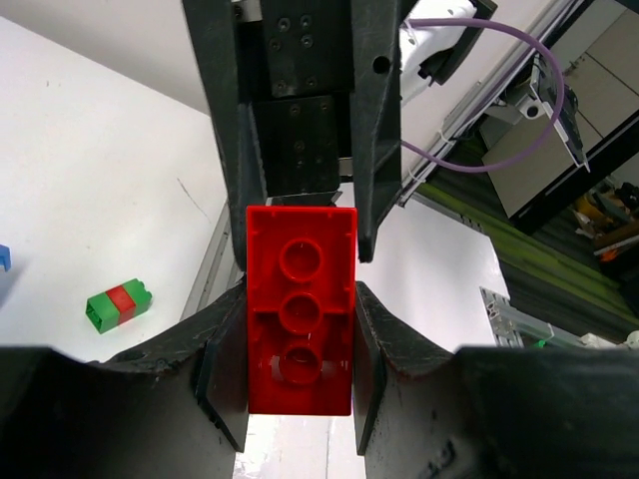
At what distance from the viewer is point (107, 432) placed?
0.160 ft

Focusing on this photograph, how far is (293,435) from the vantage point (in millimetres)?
458

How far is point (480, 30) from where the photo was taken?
0.445 metres

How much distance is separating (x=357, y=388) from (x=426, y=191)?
323.0 centimetres

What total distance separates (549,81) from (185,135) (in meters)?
0.677

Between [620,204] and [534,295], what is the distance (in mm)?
2562

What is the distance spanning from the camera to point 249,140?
0.170 metres

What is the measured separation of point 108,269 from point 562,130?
74.9cm

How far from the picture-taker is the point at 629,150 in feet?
9.631

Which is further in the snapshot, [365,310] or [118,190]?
[118,190]

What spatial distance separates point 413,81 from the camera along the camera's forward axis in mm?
492

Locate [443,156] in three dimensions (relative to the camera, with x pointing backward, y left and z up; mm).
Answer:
(-818, -260, 182)

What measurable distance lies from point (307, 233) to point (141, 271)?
448mm

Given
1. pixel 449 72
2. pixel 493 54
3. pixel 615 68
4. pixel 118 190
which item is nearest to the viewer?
pixel 449 72

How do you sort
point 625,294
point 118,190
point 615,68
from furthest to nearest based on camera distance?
point 625,294
point 615,68
point 118,190

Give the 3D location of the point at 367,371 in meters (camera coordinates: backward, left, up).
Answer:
(-0.090, -0.011, -0.030)

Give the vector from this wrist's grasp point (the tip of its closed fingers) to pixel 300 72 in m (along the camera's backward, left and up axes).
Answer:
(-0.030, 0.003, 0.095)

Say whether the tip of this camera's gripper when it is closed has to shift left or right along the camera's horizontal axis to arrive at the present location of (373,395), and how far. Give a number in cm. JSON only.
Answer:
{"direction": "right", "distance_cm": 1.7}

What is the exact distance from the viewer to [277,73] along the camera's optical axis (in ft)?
0.586

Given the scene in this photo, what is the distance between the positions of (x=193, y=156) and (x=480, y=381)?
713 mm

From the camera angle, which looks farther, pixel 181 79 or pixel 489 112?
pixel 489 112

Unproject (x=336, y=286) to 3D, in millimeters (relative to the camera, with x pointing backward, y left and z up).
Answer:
(-120, -5, -13)

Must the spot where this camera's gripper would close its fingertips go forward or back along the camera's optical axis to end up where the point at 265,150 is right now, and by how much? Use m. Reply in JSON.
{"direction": "forward", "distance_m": 0.042}

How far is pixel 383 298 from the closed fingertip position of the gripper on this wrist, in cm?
56.0

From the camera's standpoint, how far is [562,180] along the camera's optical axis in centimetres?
320.3

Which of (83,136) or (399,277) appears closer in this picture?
(83,136)

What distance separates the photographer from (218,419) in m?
0.088
